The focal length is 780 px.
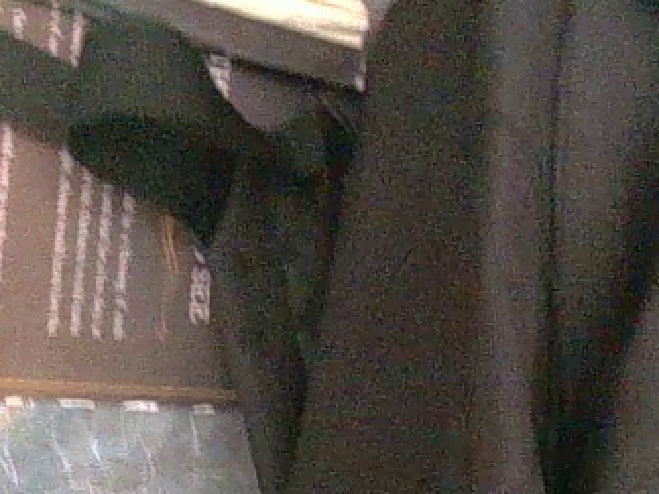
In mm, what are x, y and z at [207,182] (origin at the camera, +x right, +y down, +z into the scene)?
(-39, -20, 252)

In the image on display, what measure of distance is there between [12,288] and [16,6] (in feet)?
0.277

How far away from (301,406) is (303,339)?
23mm

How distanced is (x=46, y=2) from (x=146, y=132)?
0.169 ft

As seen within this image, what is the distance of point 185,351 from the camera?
0.251m

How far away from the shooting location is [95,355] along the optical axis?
24.0 cm

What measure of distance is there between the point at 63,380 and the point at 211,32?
123 mm

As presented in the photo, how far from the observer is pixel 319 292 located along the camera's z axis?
10.36 inches

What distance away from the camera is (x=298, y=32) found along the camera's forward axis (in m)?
0.277

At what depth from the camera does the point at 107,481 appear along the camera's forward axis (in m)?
0.243

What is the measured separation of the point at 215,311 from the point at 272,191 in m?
0.044

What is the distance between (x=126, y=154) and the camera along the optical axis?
243 mm

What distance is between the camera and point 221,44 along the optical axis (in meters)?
0.266

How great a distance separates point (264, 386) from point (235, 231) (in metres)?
0.051

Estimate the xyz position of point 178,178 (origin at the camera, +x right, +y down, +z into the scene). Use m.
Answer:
(-0.047, -0.021, 0.248)

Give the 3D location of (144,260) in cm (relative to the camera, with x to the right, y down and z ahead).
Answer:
(-5.9, 0.5, 25.2)

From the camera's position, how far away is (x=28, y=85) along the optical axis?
0.793 ft

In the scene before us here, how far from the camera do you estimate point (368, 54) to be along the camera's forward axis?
27.4 cm
